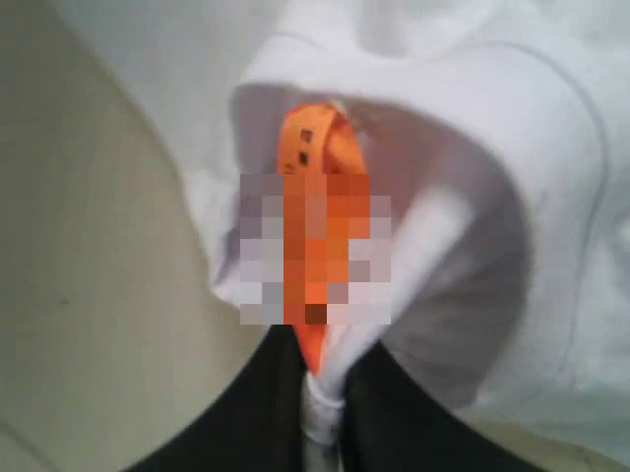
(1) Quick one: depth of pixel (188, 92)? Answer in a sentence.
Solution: Pixel (188, 92) appears at a camera distance of 0.221 metres.
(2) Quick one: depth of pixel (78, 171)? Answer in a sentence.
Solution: Pixel (78, 171) appears at a camera distance of 0.275 metres.
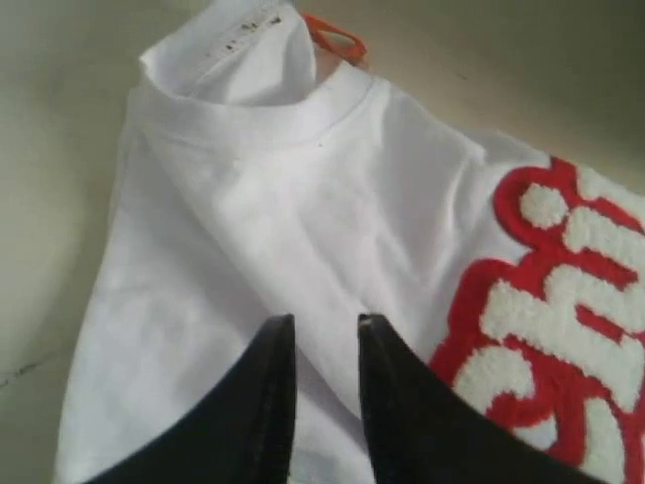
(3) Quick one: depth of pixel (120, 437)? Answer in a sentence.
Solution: Pixel (120, 437) appears at a camera distance of 0.187 metres.
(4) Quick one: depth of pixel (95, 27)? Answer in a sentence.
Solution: Pixel (95, 27) appears at a camera distance of 0.255 metres.
